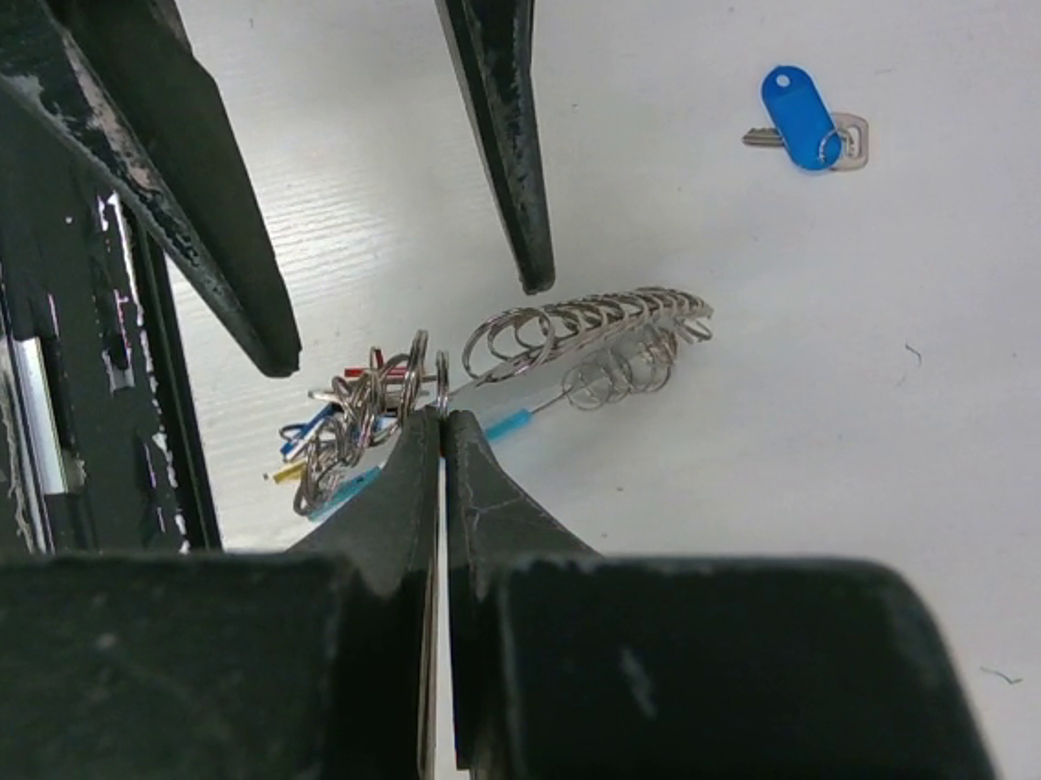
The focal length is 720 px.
**The silver key at (x=851, y=129) lands on which side, left or right, if the image is flipped top-to-bottom?**
right

**If this photo were rotated 180 degrees, would the silver key at (x=851, y=129) end up left of centre?**
yes

